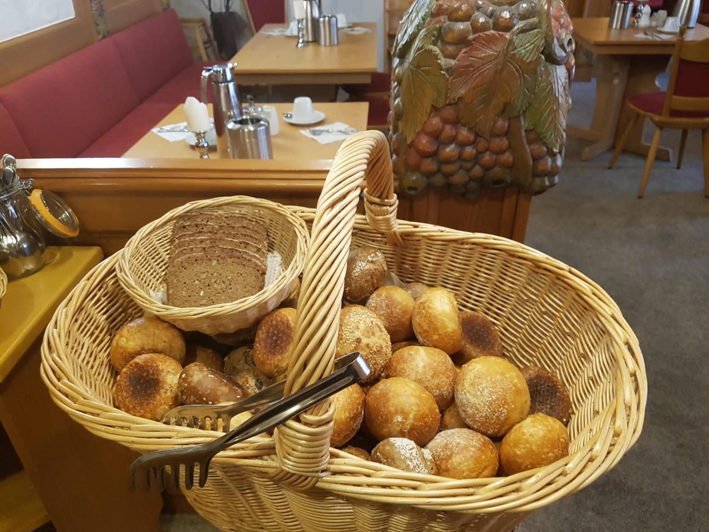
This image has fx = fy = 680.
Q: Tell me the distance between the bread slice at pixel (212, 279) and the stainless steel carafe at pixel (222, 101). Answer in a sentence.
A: The distance separating the bread slice at pixel (212, 279) and the stainless steel carafe at pixel (222, 101) is roughly 73.9 centimeters.
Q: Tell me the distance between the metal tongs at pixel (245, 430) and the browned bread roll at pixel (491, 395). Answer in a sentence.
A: The distance separating the metal tongs at pixel (245, 430) and the browned bread roll at pixel (491, 395) is roughly 29.9 centimeters.
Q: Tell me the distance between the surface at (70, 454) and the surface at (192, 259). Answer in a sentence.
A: The distance separating the surface at (70, 454) and the surface at (192, 259) is roughly 34.9 centimeters.
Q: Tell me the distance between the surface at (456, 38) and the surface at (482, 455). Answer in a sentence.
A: The distance separating the surface at (456, 38) and the surface at (482, 455) is roughly 53.7 centimeters.
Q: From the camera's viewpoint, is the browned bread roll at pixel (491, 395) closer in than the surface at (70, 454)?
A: Yes.
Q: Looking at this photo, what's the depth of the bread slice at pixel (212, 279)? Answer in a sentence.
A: From the lens, the bread slice at pixel (212, 279) is about 93.0 centimeters away.
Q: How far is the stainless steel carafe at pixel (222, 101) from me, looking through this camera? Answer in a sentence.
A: The picture puts the stainless steel carafe at pixel (222, 101) at a depth of 154.7 centimeters.
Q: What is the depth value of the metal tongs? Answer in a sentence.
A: The metal tongs have a depth from the camera of 63.2 centimeters.
